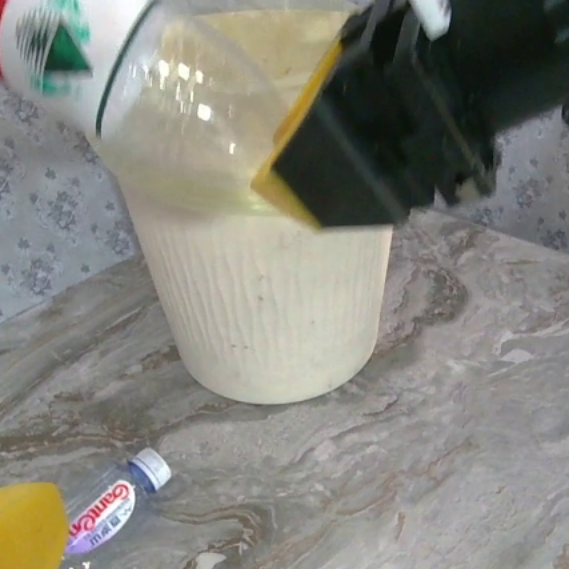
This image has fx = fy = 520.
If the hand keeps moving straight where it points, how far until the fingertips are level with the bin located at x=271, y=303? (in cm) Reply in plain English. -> I'd say 30.5 cm.
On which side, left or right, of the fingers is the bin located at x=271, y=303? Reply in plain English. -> Left, that's it.
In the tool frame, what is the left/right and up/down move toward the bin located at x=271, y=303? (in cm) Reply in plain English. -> Move 4.0 cm to the left and 9.6 cm down.
